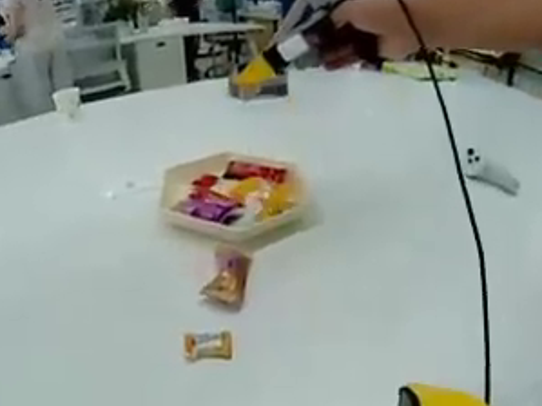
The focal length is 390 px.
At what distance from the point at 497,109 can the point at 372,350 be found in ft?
3.789

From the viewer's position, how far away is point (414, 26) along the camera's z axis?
0.335 m

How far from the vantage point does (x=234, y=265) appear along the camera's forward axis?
39.1cm

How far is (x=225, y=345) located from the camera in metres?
0.321

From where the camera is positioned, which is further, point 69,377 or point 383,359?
point 383,359

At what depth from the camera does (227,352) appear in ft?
1.041

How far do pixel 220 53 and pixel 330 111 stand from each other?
3095mm

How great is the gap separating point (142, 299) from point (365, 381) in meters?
0.232

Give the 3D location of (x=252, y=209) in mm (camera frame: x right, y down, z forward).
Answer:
(-23, 8, 492)

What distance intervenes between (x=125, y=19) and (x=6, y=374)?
3213 mm

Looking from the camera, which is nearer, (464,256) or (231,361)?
(231,361)

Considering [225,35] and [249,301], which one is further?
[225,35]

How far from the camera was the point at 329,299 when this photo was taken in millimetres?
384

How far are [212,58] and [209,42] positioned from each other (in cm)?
17.3

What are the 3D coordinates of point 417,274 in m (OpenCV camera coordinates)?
(0.175, 0.080, 0.424)

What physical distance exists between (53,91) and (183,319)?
218.4 centimetres

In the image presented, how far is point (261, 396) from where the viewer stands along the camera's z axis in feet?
0.930

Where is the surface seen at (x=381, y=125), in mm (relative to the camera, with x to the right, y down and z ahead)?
(261, -176, 856)

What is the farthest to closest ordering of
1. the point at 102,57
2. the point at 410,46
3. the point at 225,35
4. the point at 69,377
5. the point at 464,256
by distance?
1. the point at 225,35
2. the point at 102,57
3. the point at 464,256
4. the point at 410,46
5. the point at 69,377

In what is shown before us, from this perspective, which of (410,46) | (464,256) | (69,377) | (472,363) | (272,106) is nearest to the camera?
(69,377)

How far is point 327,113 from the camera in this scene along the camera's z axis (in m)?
0.916

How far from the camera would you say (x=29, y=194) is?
540 mm

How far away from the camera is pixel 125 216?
0.498 meters
